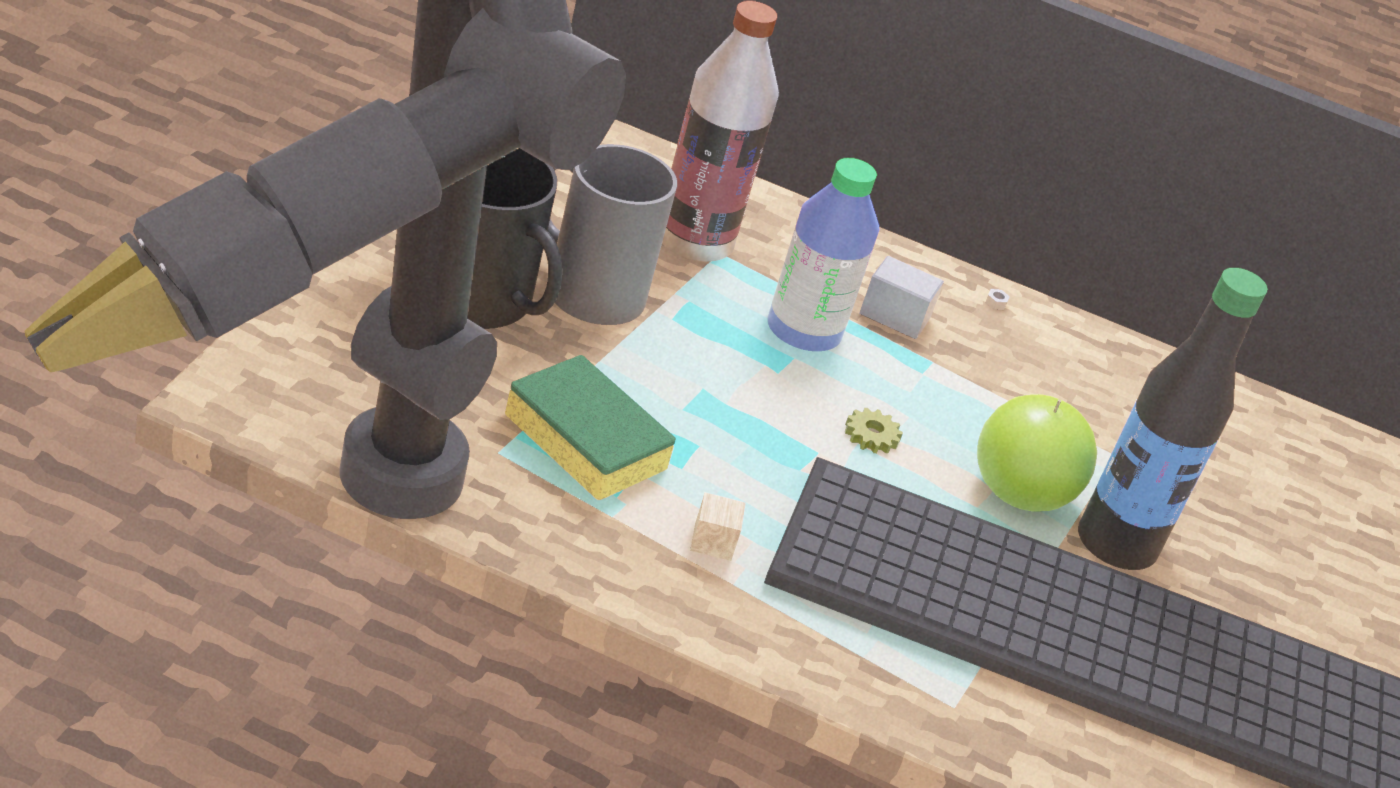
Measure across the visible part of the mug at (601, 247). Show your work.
Physical span: about 13.2 cm
Edges: (582, 320), (628, 146)
Apparent span = sqrt((628 - 582)^2 + (320 - 146)^2) = 180 px
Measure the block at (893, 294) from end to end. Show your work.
Physical span: about 5.3 cm
Edges: (869, 283), (932, 311)
Apparent span = sqrt((932 - 869)^2 + (311 - 283)^2) = 69 px
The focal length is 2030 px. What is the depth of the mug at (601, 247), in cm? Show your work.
Distance = focal length * physical span / apparent span = 2030 * 13.2 / 180 = 148.9 cm
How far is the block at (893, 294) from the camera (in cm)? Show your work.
Distance = focal length * physical span / apparent span = 2030 * 5.3 / 69 = 155.9 cm
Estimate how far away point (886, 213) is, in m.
1.908
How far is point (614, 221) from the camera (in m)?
1.437
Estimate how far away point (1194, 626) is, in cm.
135.9
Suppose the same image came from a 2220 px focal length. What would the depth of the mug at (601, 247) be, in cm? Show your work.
Distance = focal length * physical span / apparent span = 2220 * 13.2 / 180 = 162.8 cm
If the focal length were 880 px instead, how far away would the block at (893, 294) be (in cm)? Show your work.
Distance = focal length * physical span / apparent span = 880 * 5.3 / 69 = 67.6 cm
